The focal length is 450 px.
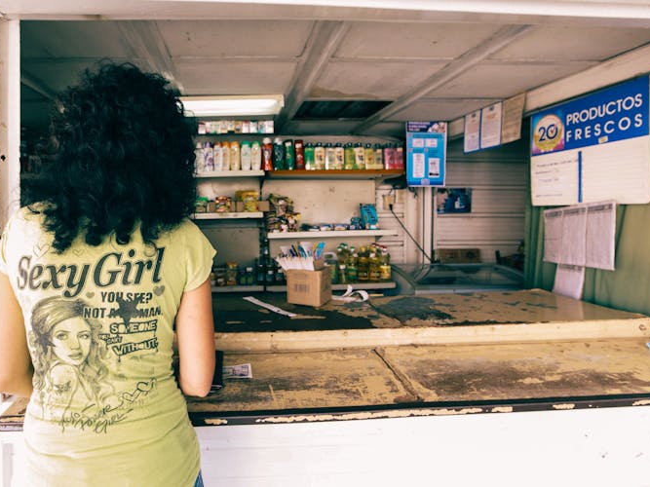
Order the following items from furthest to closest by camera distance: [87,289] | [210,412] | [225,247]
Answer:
[225,247]
[210,412]
[87,289]

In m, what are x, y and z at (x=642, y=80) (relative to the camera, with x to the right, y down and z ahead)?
(1.86, -0.95, 2.63)

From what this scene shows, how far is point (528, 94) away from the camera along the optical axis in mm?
3649

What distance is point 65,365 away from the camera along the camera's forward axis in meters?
1.09

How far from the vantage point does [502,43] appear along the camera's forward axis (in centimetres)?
256

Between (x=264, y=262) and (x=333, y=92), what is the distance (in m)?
2.11

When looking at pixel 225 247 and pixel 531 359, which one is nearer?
pixel 531 359

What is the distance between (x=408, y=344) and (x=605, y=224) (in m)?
1.63

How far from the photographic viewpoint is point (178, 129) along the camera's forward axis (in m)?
1.22

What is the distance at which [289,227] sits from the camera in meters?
4.82

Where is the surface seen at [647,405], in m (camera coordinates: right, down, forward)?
(1.20, 0.60, 1.68)

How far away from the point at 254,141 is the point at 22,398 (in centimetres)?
325

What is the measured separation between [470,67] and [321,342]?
82.7 inches

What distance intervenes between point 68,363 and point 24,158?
3625mm

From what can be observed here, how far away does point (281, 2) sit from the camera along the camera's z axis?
1.58 meters

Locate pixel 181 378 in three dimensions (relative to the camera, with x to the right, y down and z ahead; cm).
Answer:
(-40, 38, 126)

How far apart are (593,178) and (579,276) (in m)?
0.69

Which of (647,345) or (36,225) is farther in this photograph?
(647,345)

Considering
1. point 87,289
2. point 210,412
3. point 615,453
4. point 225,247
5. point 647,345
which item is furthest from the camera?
point 225,247

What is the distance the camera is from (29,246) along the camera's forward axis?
1.09 m

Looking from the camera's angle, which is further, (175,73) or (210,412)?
(175,73)

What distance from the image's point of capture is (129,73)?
116 cm

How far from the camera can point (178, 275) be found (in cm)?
116
